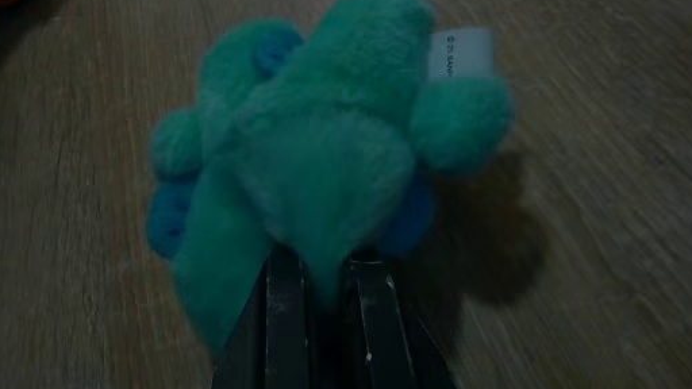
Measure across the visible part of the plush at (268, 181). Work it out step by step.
Real size ≈ 7.4 cm
Edge pixels: (170, 261), (426, 55)
Apparent size = √((426 − 170)² + (261 − 55)²) = 329 px
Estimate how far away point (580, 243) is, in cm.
13.7
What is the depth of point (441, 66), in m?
0.127
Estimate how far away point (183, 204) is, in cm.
13.0
